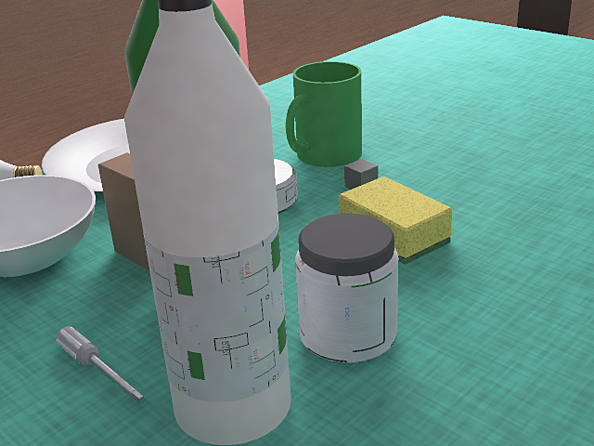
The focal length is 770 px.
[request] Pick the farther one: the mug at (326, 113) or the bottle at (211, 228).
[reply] mug
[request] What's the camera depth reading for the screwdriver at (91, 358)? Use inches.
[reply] 24.1
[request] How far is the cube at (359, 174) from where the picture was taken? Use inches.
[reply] 33.5
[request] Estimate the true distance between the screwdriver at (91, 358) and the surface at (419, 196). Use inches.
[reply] 13.9
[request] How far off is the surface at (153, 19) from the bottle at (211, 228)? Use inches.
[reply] 7.4
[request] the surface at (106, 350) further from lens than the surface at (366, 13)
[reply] No.
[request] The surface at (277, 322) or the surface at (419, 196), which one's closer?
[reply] surface at (277, 322)
